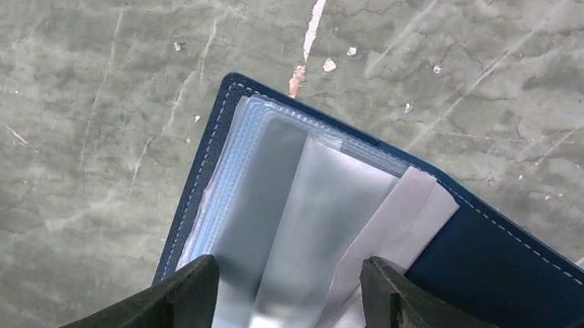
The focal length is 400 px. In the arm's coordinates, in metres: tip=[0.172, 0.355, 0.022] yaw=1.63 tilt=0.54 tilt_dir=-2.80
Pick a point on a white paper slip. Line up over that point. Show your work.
White paper slip: pixel (417, 207)
Spot straight below the gripper: (296, 261)
Offset right in the image ≈ 0.042 m
Offset up in the image ≈ 0.024 m
Image right, in the arm's axes = (cos(yaw), sin(yaw)) = (cos(1.63), sin(1.63)) = (-0.059, 0.998)
Image up, in the arm's axes = (-sin(yaw), cos(yaw)) = (-0.998, -0.059)
Move = offset right × image right + offset up × image up = 0.042 × (-0.059, 0.998) + 0.024 × (-0.998, -0.059) = (-0.026, 0.041) m
Goal = tip + move = (0.172, 0.355) + (-0.026, 0.041) = (0.146, 0.396) m
Distance to move = √((-0.026)² + 0.041²) = 0.049 m
Lined up before the move (within 0.02 m)? 0.049 ≥ 0.02, so no
